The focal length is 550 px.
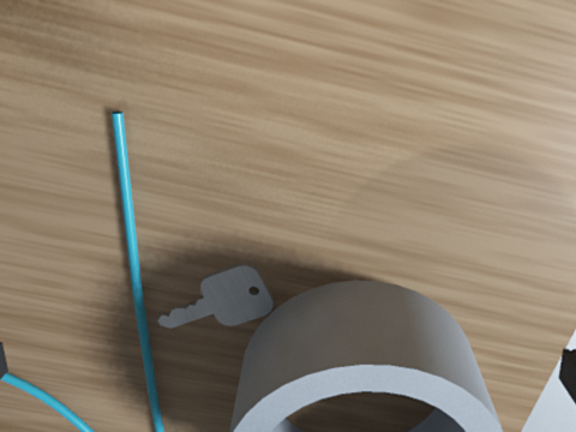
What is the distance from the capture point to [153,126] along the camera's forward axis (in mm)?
186

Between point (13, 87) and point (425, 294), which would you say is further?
point (425, 294)

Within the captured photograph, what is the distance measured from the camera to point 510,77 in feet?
0.566

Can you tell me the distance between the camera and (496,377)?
0.225 metres

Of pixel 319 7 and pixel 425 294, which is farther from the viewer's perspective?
pixel 425 294

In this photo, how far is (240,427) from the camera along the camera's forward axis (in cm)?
17.8

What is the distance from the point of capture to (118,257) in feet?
0.686

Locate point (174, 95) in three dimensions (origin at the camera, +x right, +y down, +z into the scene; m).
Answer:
(-0.037, -0.039, 0.182)

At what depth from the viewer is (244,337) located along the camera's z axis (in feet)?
0.729

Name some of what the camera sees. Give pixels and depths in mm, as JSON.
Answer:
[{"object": "key", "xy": [226, 298], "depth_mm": 211}]

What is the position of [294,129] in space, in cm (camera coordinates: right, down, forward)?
(0.2, -2.9, 18.4)

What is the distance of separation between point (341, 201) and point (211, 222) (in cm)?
4.8

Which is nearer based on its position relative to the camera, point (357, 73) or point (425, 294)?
point (357, 73)

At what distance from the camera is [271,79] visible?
177mm

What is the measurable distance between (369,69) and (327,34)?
0.056 feet

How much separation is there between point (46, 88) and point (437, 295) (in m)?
0.156

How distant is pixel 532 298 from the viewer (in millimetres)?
207

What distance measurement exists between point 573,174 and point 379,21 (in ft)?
0.283
